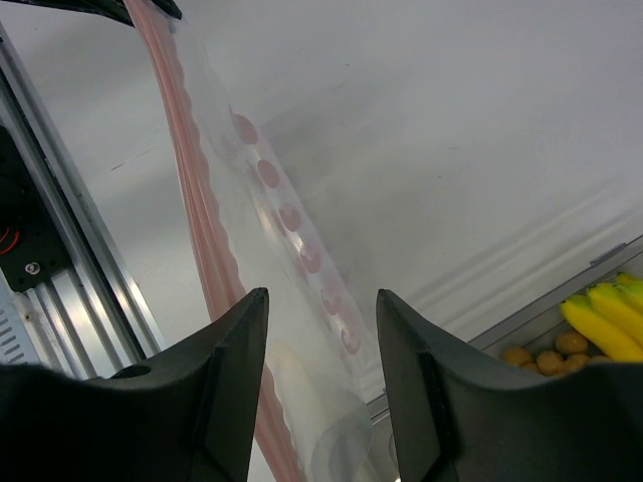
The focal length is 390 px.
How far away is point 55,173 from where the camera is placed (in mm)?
468

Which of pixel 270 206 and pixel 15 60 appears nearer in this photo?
pixel 270 206

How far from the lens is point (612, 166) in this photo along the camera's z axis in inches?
17.50

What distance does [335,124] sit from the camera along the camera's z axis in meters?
0.46

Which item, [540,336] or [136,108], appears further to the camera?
[136,108]

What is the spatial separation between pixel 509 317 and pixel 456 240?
12.1 cm

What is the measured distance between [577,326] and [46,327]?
0.56 m

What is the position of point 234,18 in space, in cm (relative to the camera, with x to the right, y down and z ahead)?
(-11.2, -28.0, 48.2)

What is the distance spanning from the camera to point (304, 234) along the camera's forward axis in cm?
44.4

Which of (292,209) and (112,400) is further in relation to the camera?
(292,209)

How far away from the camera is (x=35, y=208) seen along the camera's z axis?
45.0cm

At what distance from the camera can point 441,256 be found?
0.44 m

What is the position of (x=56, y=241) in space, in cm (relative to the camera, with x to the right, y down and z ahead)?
(-30.8, -0.4, 44.6)

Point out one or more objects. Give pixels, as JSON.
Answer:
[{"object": "zipper", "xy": [191, 171]}, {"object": "dotted film", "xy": [301, 241]}]

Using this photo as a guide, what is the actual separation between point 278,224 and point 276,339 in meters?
0.13

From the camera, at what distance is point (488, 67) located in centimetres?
46.4

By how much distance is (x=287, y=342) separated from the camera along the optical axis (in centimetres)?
42.8

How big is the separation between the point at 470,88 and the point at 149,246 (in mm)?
417
